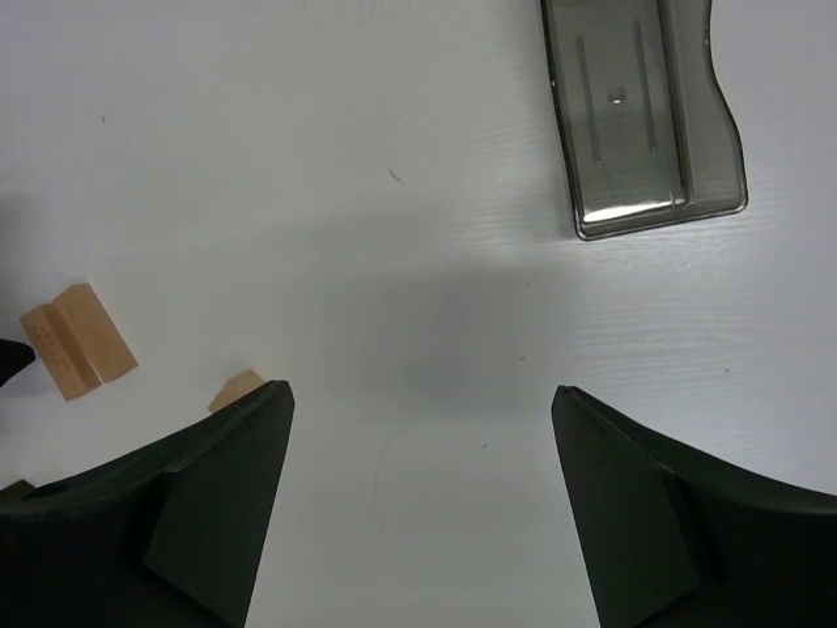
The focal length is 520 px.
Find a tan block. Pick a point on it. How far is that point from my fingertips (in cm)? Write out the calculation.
Where the fingertips would meet: pixel (418, 395), depth: about 14.9 cm
Tan block: pixel (80, 306), depth: about 38.2 cm
Ahead = object depth - fingertip depth = 38.2 - 14.9 = 23.3 cm
Right of the fingertips: about -25.8 cm
Down from the fingertips: about -3.2 cm
Distance = sqrt(ahead^2 + right^2 + down^2) = sqrt(23.3^2 + (-25.8)^2 + (-3.2)^2) = 34.9 cm
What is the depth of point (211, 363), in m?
0.383
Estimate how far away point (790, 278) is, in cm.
29.8
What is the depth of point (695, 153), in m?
0.284
